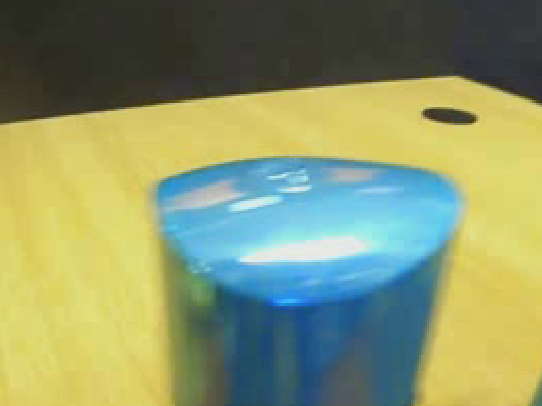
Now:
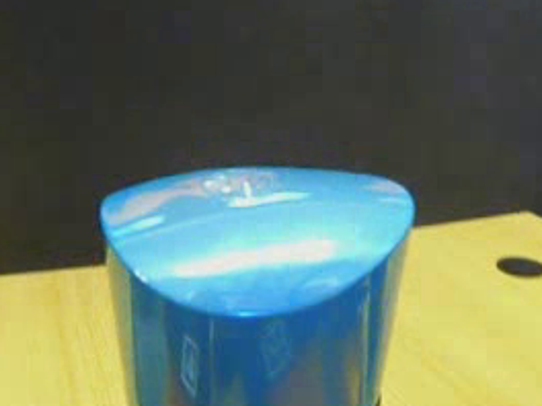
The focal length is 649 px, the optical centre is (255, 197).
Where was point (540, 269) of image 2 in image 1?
[471, 118]
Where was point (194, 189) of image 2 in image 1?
moved
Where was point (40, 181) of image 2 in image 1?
out of view
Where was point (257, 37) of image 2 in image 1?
out of view
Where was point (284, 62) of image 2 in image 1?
out of view
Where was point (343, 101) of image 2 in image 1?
out of view
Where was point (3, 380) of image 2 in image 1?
out of view
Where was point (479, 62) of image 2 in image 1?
out of view
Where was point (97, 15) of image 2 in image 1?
out of view
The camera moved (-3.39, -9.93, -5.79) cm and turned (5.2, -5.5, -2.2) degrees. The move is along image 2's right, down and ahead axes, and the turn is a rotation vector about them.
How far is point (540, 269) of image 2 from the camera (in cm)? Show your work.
Match in image 1: (471, 118)
Lens distortion: too large to triangulate
Depth: about 60.1 cm
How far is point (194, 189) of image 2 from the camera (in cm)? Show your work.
Match in image 1: it moved, so can't triangulate
Depth: about 8.9 cm
